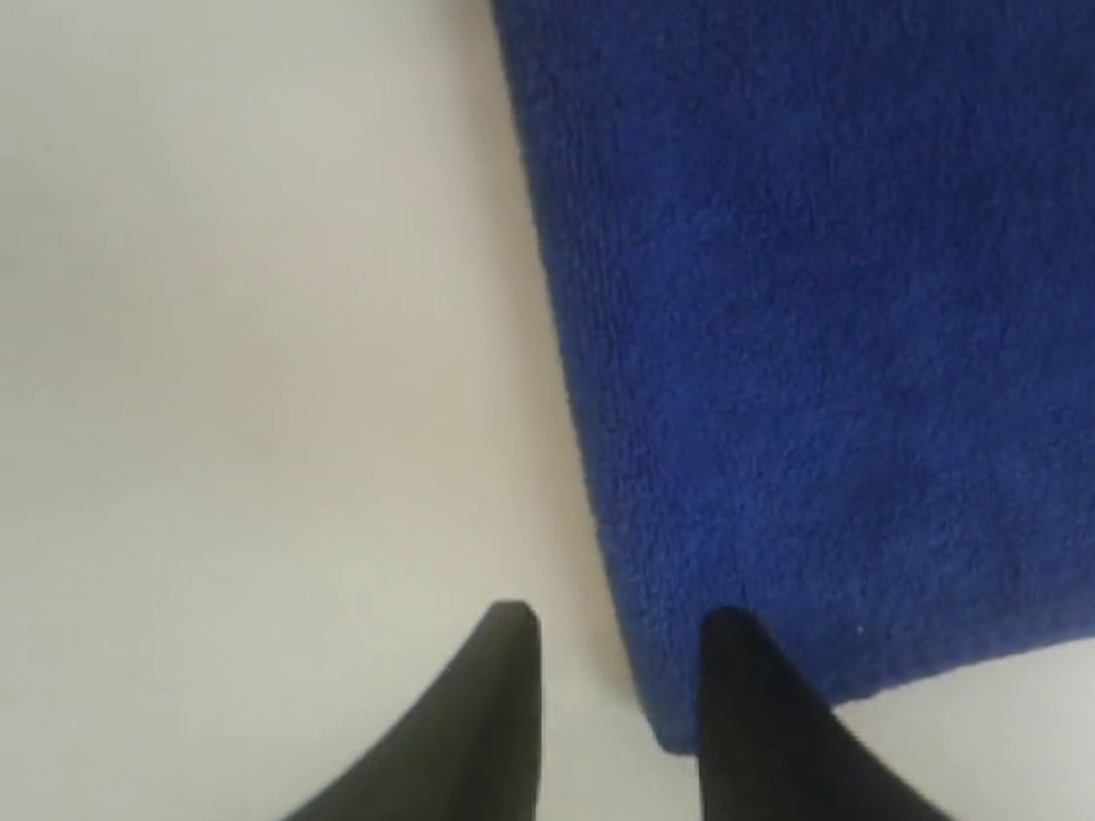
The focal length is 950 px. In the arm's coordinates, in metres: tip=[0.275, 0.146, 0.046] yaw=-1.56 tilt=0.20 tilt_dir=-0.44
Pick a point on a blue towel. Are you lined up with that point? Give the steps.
Blue towel: at (895, 261)
Spot straight below the gripper: (589, 562)
Gap right in the picture ≈ 0.049 m
Gap up in the picture ≈ 0.051 m
Picture right, in the arm's axes = (cos(yaw), sin(yaw)) = (cos(-1.56), sin(-1.56)) = (0.011, -1.000)
Picture up, in the arm's axes = (-sin(yaw), cos(yaw)) = (1.000, 0.011)
Move = gap right * picture right + gap up * picture up = 0.049 * (0.011, -1.000) + 0.051 * (1.000, 0.011) = (0.052, -0.048) m
New position = tip + move = (0.275, 0.146) + (0.052, -0.048) = (0.327, 0.098) m
Distance to move = sqrt(0.052^2 + (-0.048)^2) = 0.071 m
Lined up (within 0.02 m)? 0.071 >= 0.02, so no
